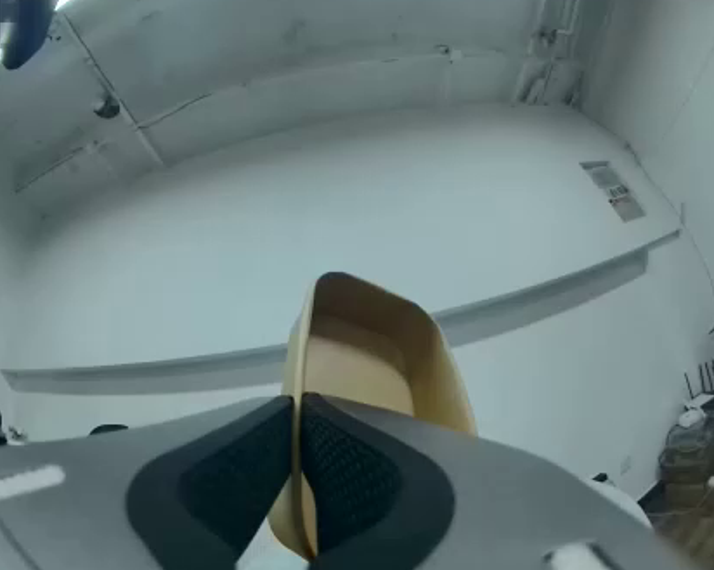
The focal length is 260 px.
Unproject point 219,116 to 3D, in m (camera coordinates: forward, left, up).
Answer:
(1.505, 0.948, 1.228)

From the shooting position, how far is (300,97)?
62.92 inches

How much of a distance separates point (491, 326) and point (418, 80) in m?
1.792

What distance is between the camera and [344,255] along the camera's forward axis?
1349mm

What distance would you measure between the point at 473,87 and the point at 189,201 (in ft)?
7.973

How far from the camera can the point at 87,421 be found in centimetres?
99.8

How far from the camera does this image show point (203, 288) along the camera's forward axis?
1.255 metres

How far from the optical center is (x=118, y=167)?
149.6 cm

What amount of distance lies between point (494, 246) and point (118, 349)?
2165mm

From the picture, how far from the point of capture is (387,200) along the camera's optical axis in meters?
1.504

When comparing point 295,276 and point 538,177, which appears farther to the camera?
point 538,177

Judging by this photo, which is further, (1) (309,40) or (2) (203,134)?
(2) (203,134)

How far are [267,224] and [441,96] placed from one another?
1.695 meters

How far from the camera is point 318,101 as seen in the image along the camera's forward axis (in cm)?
166.8

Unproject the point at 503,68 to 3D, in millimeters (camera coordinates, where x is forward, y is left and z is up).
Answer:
(1709, -1296, 1739)

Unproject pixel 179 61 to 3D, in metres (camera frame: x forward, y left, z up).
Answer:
(1.145, 1.110, 1.516)

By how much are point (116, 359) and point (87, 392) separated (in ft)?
1.621

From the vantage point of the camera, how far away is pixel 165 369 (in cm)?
120.5

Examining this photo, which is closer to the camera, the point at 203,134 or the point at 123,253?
the point at 123,253

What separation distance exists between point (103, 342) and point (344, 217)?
5.348 ft

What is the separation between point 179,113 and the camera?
134.6 centimetres
